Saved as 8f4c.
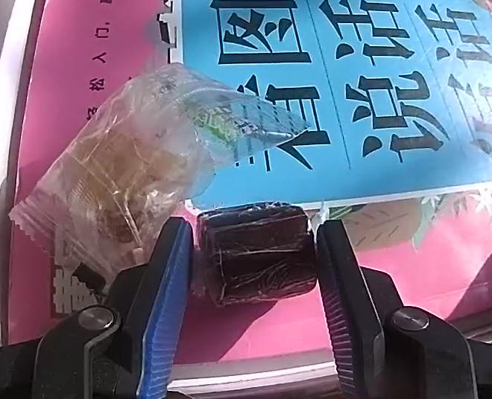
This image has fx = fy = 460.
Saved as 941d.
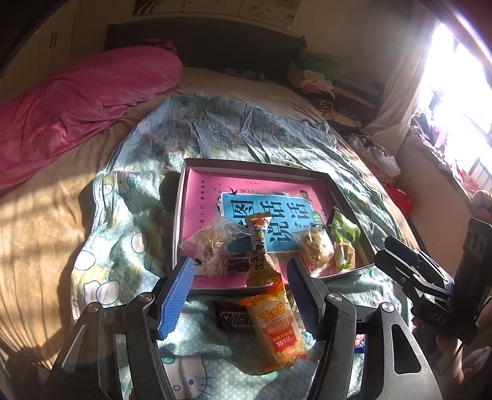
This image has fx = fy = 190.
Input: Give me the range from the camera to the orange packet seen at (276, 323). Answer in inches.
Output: 6.4 inches
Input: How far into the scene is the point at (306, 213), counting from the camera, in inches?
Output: 12.9 inches
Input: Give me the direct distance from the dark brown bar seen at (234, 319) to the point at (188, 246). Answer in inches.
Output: 4.1 inches
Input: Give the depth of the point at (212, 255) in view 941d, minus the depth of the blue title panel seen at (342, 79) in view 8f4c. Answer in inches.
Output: 1.3 inches
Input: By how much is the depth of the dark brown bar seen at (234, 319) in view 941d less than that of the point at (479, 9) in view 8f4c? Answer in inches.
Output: 1.2 inches
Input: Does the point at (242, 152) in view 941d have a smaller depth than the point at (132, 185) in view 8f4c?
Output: no
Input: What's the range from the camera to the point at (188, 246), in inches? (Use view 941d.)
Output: 9.0 inches
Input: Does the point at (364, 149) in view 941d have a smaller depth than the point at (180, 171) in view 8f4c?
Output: no
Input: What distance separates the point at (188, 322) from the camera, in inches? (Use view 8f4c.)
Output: 5.3 inches
